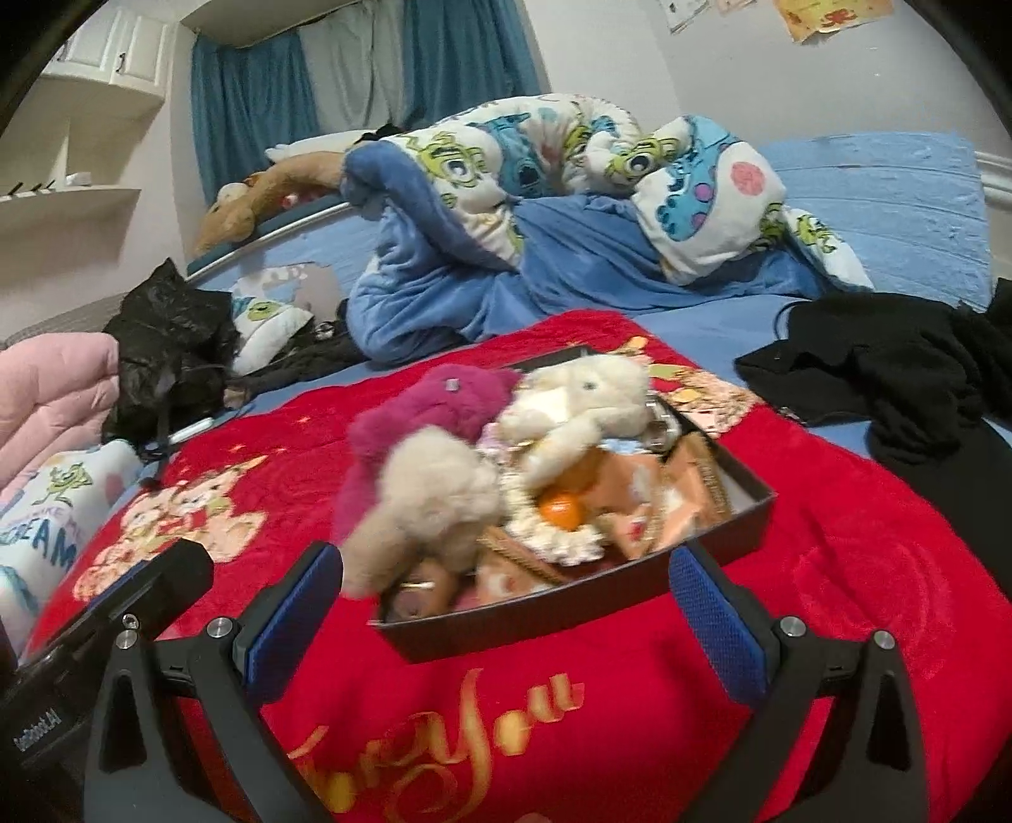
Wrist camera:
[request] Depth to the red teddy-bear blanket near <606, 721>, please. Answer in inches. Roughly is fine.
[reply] About 5in from the camera.
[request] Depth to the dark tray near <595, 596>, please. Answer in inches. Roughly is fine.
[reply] About 7in from the camera.
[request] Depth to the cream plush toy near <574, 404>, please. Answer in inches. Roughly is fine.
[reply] About 9in from the camera.
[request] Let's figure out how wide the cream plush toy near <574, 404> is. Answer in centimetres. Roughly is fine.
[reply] I'd estimate 9cm.
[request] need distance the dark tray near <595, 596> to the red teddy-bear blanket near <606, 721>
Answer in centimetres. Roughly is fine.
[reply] I get 6cm.
